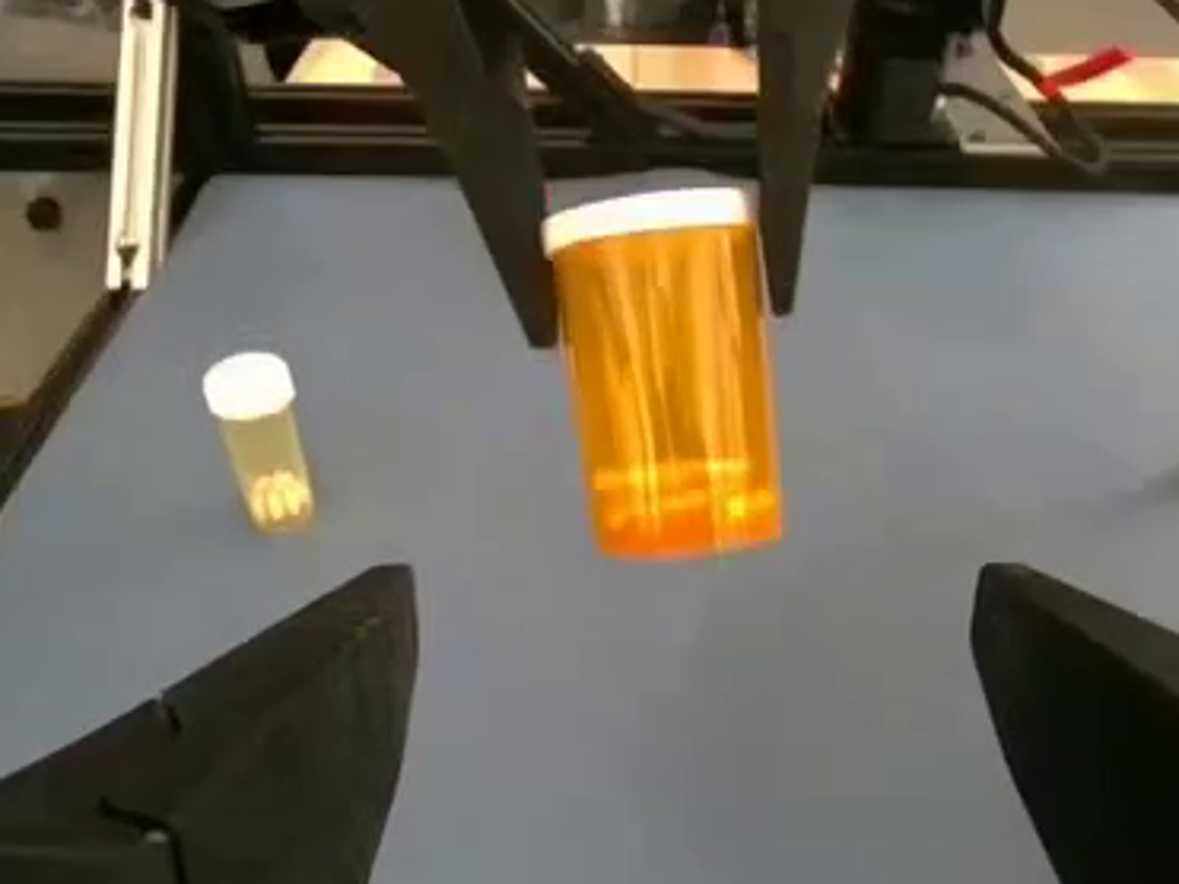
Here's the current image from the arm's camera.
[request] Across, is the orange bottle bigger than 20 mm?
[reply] Yes.
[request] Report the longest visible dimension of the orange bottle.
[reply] Roughly 67 mm.
